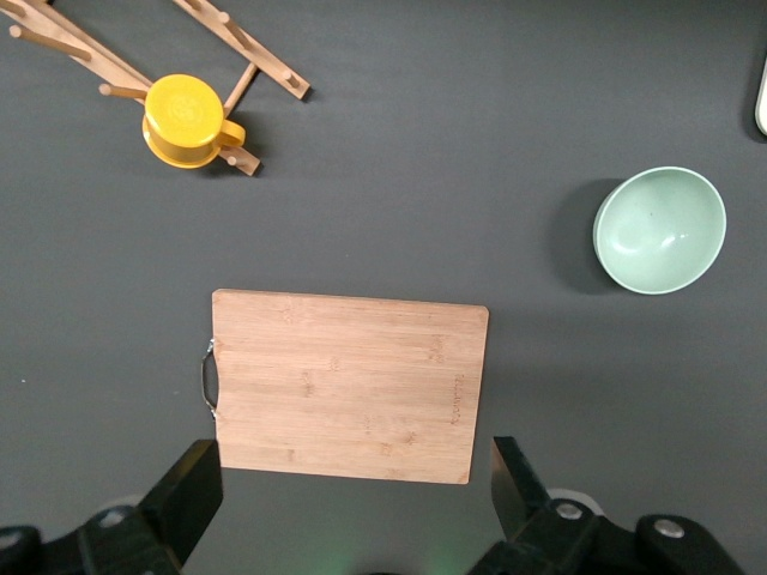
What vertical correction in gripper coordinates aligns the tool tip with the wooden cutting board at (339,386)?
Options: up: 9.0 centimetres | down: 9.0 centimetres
down: 9.0 centimetres
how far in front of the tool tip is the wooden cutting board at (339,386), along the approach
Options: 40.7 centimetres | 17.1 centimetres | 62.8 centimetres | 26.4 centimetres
40.7 centimetres
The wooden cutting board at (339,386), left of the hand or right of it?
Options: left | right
left
